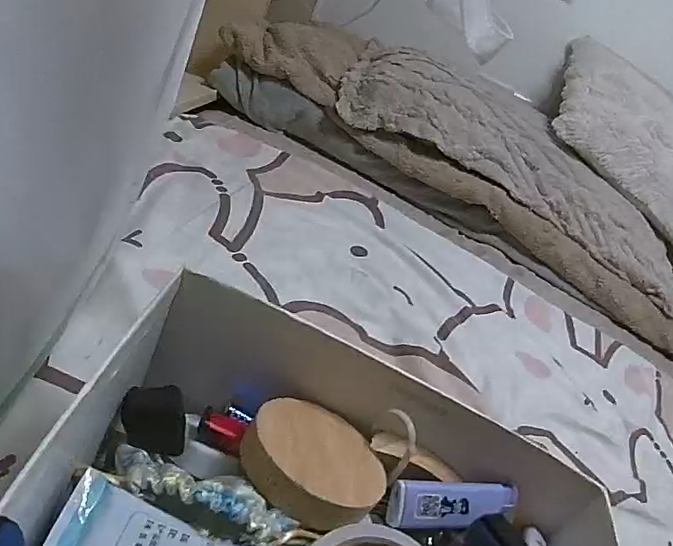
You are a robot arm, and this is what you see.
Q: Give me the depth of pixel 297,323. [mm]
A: 239 mm
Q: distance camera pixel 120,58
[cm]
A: 17.9 cm
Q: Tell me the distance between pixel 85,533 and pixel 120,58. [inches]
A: 6.9 in
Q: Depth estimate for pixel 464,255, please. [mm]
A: 681 mm
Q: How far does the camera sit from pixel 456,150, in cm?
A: 75.1 cm
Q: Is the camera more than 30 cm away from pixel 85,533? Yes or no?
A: No
